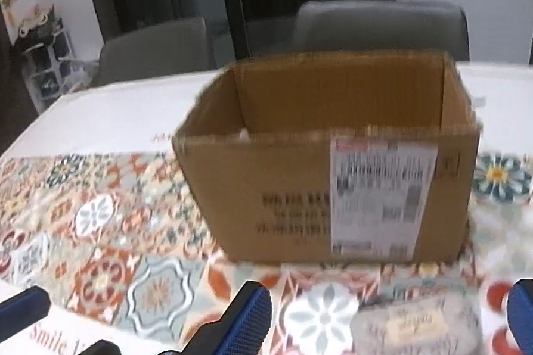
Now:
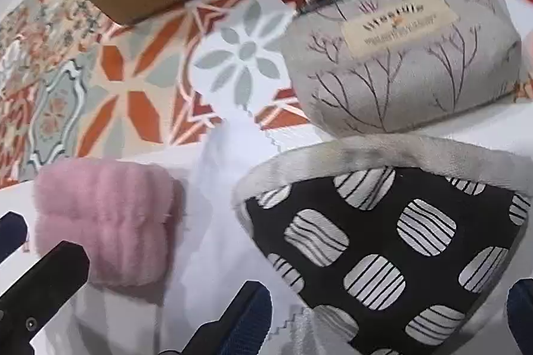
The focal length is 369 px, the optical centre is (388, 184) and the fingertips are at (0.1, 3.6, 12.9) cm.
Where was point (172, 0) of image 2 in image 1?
[271, 259]
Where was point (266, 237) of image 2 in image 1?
out of view
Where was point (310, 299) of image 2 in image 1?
out of view
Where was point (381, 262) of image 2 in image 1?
out of view
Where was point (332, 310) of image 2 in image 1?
out of view
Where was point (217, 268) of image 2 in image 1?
out of view
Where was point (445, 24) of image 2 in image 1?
[442, 333]
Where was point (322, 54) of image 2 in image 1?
[375, 339]
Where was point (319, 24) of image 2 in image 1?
[374, 319]
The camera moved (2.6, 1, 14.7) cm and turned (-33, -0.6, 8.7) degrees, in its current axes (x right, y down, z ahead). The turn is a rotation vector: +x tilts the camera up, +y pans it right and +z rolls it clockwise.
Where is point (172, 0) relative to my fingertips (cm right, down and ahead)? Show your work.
Same point in image 1: (271, 259)
Lens distortion: too large to triangulate
Depth ≈ 18.2 cm
Right of the camera ≈ -13.7 cm
Down from the camera ≈ -11.7 cm
Offset = (right, down, depth) - fingertips = (-13.7, -11.7, 18.2) - (0.1, 3.6, 12.9) = (-13.8, -15.3, 5.3) cm
If I closed now, would that point be between the fingertips? no
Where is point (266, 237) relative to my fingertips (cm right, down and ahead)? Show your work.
Same point in image 1: out of view, so can't triangulate
Depth ≈ 11.5 cm
Right of the camera ≈ -4.0 cm
Down from the camera ≈ 1.7 cm
Offset = (right, down, depth) - fingertips = (-4.0, 1.7, 11.5) - (0.1, 3.6, 12.9) = (-4.1, -1.9, -1.4) cm
If I closed now, would that point be between the fingertips? no
